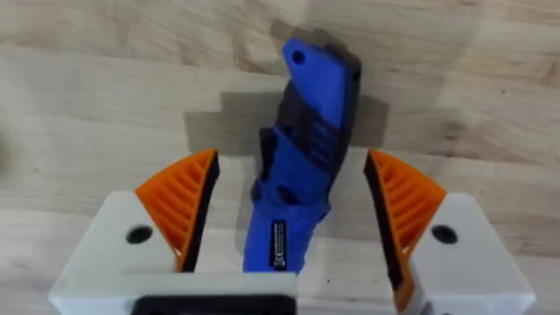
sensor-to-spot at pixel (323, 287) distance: 29.6 cm
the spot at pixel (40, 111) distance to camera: 22.3 cm
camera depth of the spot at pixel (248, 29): 19.2 cm
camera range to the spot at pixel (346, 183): 24.1 cm
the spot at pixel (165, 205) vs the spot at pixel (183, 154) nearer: the spot at pixel (165, 205)
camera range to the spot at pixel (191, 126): 22.4 cm
